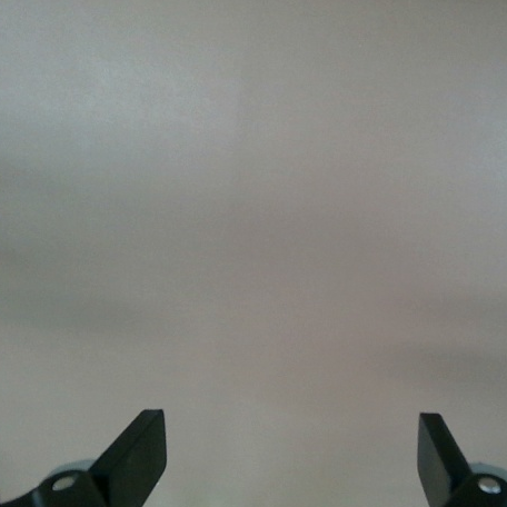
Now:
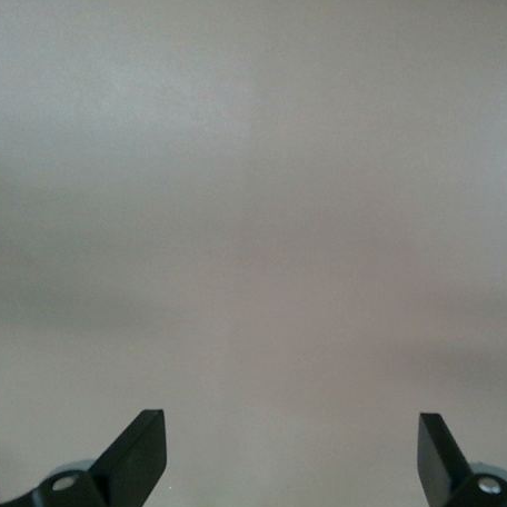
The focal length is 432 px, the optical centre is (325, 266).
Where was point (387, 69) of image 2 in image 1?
[371, 66]
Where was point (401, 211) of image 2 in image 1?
[386, 206]
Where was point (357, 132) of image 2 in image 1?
[342, 128]
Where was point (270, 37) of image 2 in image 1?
[256, 33]
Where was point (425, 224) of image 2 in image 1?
[409, 218]
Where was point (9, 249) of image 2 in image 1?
out of view
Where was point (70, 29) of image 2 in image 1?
[54, 23]
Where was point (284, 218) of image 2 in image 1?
[270, 213]
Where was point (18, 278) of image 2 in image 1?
[2, 274]
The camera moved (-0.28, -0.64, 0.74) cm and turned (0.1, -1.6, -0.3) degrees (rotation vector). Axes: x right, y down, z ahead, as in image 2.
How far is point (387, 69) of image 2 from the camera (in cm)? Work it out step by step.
Same point in image 1: (371, 66)
Lens distortion: small
Corrected for the turn = (371, 66) rotated by (-0.1, 1.6, 0.3) degrees = (384, 67)
Disparity in x = 384 − 387 = -3 px, too small to triangulate
Estimated depth ≈ 50.6 cm
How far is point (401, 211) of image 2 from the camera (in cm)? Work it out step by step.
Same point in image 1: (386, 206)
Lens distortion: small
Corrected for the turn = (386, 206) rotated by (-0.1, 1.6, 0.3) degrees = (399, 207)
Disparity in y = 207 − 211 = -4 px, too small to triangulate
Estimated depth ≈ 54.0 cm
